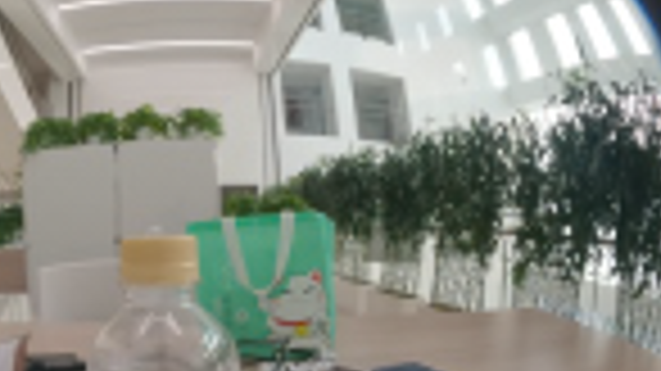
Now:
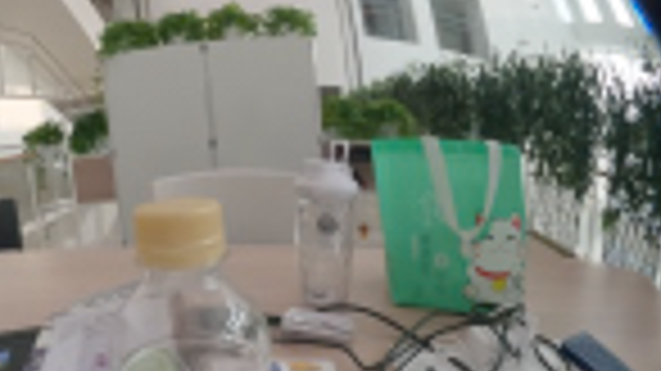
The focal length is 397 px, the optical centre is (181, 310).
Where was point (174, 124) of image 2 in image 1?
[84, 221]
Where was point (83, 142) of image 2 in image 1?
[2, 234]
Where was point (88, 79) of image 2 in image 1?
[12, 173]
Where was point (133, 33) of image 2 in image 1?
[54, 132]
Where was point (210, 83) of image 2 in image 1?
[119, 183]
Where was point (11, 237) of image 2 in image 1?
out of view
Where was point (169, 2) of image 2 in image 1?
[97, 100]
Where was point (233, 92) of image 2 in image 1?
[139, 192]
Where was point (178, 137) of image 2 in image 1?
[87, 235]
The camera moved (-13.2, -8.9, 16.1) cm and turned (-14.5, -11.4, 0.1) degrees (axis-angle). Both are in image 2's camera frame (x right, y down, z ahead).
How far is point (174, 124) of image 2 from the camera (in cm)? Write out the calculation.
Same point in image 1: (84, 221)
Lens distortion: too large to triangulate
Depth by eye ≈ 269.5 cm
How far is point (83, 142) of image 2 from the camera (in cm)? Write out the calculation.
Same point in image 1: (2, 234)
Lens distortion: too large to triangulate
Depth by eye ≈ 302.8 cm
